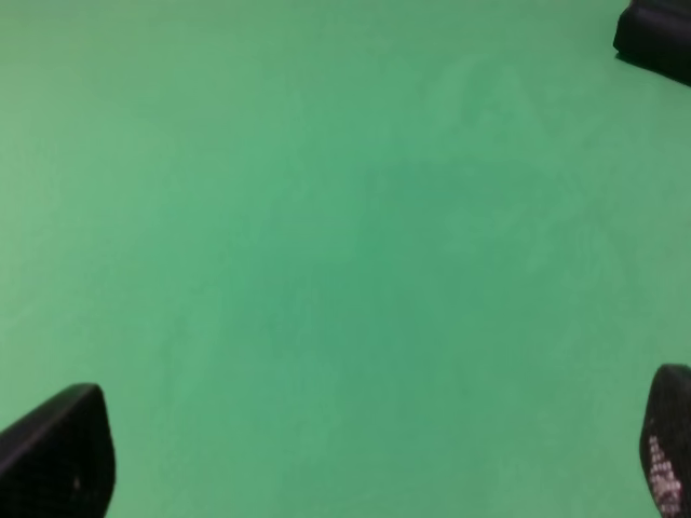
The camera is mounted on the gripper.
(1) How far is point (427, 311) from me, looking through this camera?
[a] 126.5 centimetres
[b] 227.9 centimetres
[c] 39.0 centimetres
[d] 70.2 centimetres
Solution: c
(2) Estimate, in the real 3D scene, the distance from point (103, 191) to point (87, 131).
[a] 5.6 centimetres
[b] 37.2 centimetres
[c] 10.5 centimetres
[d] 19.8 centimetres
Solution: a
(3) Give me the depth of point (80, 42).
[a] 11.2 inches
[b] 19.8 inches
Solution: b
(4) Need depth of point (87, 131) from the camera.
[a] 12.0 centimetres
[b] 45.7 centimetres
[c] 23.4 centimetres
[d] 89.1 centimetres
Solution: b
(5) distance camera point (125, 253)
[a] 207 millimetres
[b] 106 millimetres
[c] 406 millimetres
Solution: c
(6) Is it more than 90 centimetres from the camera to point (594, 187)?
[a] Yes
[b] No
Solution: b
